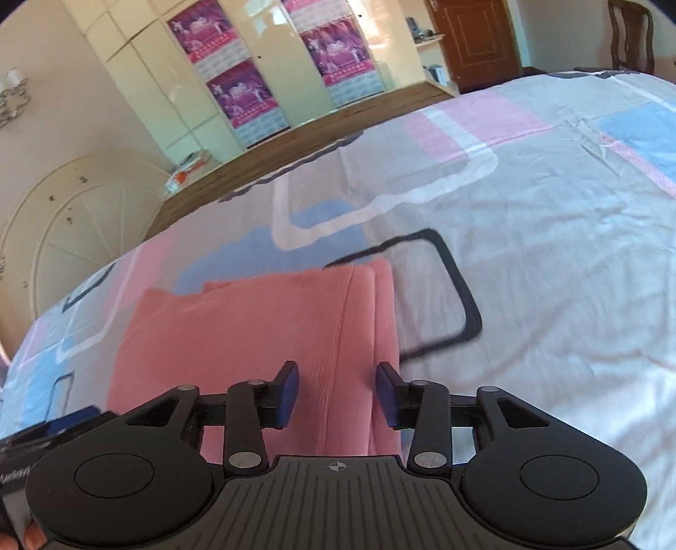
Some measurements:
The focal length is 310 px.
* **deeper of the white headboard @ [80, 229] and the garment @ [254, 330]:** The white headboard
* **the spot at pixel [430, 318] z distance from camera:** 0.20 meters
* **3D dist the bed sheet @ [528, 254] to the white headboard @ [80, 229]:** 1.82 meters
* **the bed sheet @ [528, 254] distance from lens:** 0.19 meters
